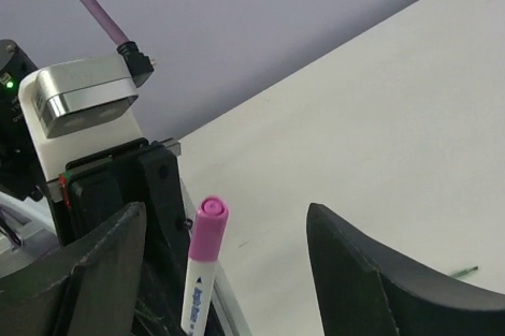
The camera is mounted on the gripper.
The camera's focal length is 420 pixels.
Operator: gripper pushed 20 millimeters where it points... still short of the purple cap? Return JSON.
Robot: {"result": false}
Operator: distance left right from fingers to the purple cap? Answer in mm. Return JSON. Use signs: + is right.
Robot: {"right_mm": -5}
